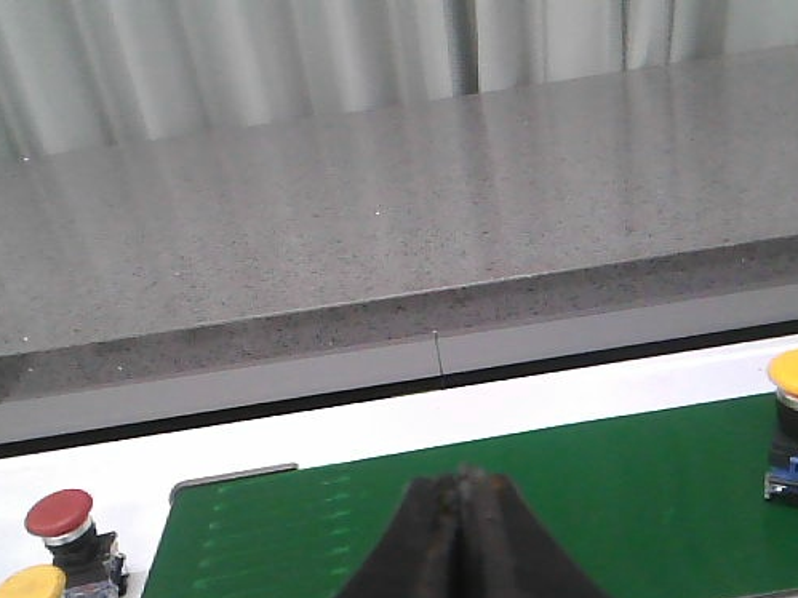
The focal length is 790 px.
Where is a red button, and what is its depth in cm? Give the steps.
Location: (59, 512)
Edges: (29, 513), (88, 513)
Span in pixels = 88 - 29 = 59 px
True span ≈ 3.5 cm
Distance = focal length × true span / span in pixels = 790 × 3.5 / 59 = 46.9 cm
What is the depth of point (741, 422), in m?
0.468
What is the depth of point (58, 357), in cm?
61.9
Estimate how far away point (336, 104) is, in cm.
112.6
